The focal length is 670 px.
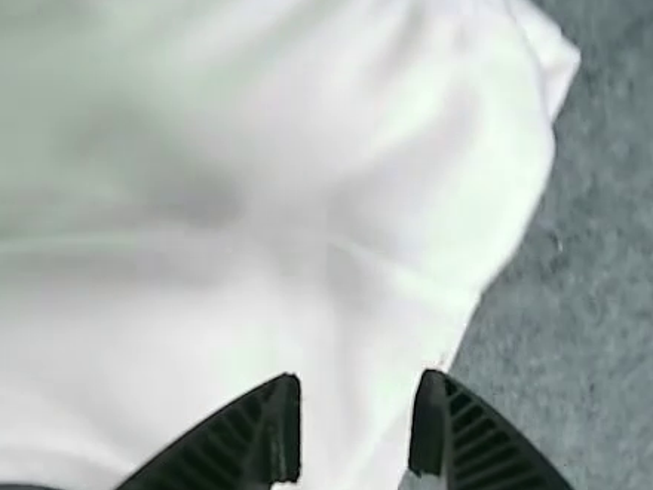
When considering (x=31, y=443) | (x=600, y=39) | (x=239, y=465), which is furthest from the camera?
(x=31, y=443)

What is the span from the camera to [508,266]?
0.159 metres

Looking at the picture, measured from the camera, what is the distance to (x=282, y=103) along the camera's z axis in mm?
152

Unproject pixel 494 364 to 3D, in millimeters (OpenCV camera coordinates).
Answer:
(43, 30, 166)

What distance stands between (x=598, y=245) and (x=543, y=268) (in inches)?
0.54

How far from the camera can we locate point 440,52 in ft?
0.482

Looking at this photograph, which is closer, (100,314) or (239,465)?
(239,465)

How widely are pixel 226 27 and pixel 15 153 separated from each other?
0.055 metres

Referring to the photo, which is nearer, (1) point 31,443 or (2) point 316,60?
(2) point 316,60

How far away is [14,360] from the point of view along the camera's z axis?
0.173 metres

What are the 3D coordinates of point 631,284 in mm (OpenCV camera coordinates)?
(74, 9, 157)

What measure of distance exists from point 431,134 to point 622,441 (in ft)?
0.314

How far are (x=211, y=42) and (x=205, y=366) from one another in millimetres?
78

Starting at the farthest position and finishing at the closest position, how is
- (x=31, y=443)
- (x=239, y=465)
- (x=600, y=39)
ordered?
(x=31, y=443), (x=600, y=39), (x=239, y=465)

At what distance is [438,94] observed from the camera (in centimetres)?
14.9

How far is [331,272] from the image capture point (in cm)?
16.5

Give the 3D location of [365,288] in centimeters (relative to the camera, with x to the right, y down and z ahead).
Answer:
(1.0, 1.1, 16.5)

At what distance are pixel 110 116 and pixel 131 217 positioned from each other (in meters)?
0.023

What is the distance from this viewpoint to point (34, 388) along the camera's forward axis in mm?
175

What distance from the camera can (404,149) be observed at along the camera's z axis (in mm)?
153

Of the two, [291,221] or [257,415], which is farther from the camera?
[291,221]

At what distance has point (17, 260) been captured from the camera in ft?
0.550
